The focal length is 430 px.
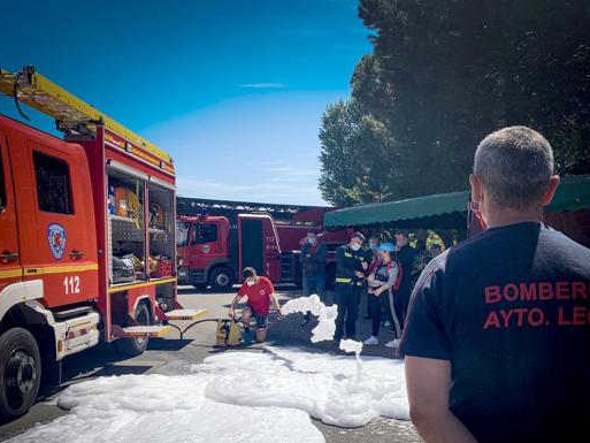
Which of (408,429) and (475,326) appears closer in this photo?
(475,326)

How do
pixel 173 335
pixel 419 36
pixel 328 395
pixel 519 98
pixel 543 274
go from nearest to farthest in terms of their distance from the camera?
1. pixel 543 274
2. pixel 328 395
3. pixel 173 335
4. pixel 519 98
5. pixel 419 36

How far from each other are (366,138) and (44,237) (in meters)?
20.5

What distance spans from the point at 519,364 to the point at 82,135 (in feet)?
19.7

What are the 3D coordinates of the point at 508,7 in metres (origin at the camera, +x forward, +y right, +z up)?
(11.53, 5.71, 5.70)

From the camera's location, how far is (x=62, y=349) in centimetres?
487

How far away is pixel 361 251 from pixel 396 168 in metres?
11.2

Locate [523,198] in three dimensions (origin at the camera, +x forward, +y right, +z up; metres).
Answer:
(1.31, 0.69, 0.07)

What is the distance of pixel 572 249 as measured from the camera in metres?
1.25

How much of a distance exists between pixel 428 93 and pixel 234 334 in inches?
464

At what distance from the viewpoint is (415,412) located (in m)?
1.27

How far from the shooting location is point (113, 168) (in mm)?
6099

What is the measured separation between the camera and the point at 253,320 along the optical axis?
8.89 metres

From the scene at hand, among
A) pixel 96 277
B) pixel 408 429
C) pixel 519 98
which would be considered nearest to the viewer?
pixel 408 429

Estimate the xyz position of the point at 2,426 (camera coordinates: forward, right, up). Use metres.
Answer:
(4.19, -2.81, -1.97)

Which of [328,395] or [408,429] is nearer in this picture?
[408,429]

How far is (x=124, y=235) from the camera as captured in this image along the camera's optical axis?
7.22 meters

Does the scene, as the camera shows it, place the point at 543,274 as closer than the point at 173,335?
Yes

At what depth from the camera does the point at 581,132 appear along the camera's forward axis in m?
12.7

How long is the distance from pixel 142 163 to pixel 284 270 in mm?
10485

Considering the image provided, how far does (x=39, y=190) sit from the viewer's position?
4781 mm

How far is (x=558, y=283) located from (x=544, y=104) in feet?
40.8

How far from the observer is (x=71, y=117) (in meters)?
5.72
